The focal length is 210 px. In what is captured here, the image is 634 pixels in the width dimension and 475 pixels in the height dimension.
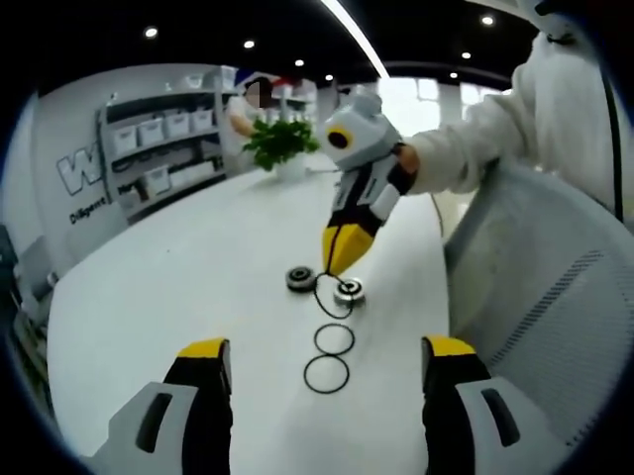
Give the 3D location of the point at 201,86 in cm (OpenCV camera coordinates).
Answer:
(-159.2, -204.3, 185.1)

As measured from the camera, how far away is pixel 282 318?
24.3cm

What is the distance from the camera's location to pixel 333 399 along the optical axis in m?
0.15

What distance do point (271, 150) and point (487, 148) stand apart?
0.78 m

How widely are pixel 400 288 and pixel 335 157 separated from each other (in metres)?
0.19

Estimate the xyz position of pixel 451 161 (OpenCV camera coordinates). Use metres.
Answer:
(0.176, -0.110, 0.235)

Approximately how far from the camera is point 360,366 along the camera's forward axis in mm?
178

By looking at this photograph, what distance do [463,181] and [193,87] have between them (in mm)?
2720

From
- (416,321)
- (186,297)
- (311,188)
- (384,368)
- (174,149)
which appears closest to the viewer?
(384,368)

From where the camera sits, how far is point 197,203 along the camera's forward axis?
799 millimetres

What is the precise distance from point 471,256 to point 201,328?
0.42 metres

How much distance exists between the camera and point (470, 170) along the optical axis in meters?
0.25

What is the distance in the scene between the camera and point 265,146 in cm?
79.6

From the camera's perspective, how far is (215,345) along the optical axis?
0.09 meters

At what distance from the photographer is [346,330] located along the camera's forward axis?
221mm

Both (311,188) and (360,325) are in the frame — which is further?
(311,188)

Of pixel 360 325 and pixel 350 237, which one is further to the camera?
pixel 360 325
